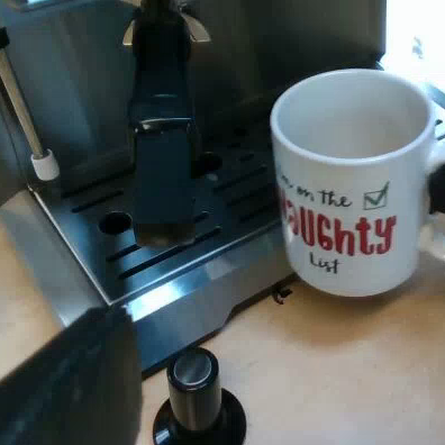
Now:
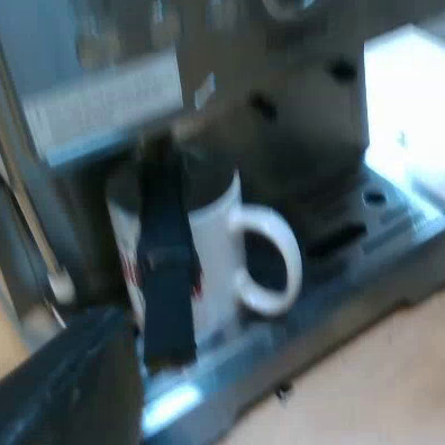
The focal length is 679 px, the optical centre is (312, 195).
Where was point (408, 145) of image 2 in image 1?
[424, 54]
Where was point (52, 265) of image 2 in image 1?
[35, 143]
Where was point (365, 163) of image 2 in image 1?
[382, 67]
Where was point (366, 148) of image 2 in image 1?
[382, 47]
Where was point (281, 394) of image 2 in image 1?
[279, 299]
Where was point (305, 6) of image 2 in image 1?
out of view
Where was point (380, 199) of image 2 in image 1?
hidden
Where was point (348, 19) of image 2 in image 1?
out of view
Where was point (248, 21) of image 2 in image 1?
out of view
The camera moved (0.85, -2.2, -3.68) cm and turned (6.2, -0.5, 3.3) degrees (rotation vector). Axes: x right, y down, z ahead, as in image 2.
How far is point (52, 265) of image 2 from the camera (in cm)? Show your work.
Match in image 1: (35, 143)
Lens distortion: small
Without the rotation = (35, 143) rotated by (-6.2, 0.5, -3.3) degrees = (42, 232)
Shift in y = 232 − 265 = -33 px
Pixels from centre = 232 − 195 = 37 px
Depth = (focal length × move down − pixels from centre × move ahead) ÷ shift = (679 × (-2.2) − 37 × (-3.68)) ÷ (-33) = (-1493.8 − (-136.16)) ÷ (-33) = -1357.64 ÷ (-33) = 41.1 cm
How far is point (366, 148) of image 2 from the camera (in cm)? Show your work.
Match in image 1: (382, 47)
Lens distortion: small
Without the rotation = (382, 47) rotated by (-6.2, 0.5, -3.3) degrees = (380, 118)
Shift in y = 118 − 148 = -30 px
Pixels from centre = 118 − 195 = -77 px
Depth = (focal length × move down − pixels from centre × move ahead) ÷ shift = (679 × (-2.2) − (-77) × (-3.68)) ÷ (-30) = (-1493.8 − 283.36) ÷ (-30) = -1777.16 ÷ (-30) = 59.2 cm
